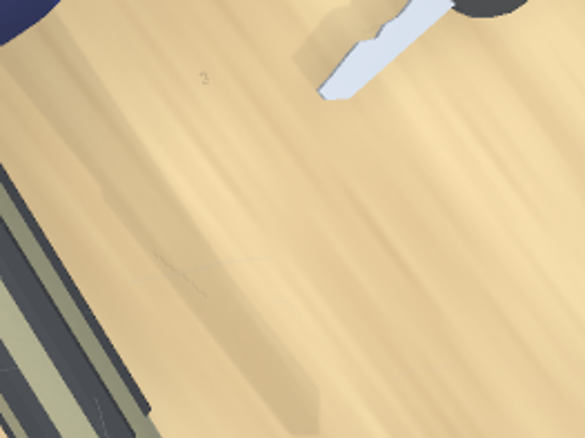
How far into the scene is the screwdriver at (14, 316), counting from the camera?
132 mm
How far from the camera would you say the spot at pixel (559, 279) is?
167 mm
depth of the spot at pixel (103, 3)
145 mm
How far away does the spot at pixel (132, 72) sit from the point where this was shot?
148 mm
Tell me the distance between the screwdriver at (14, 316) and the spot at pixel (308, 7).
71 mm
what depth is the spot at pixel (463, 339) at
166 mm
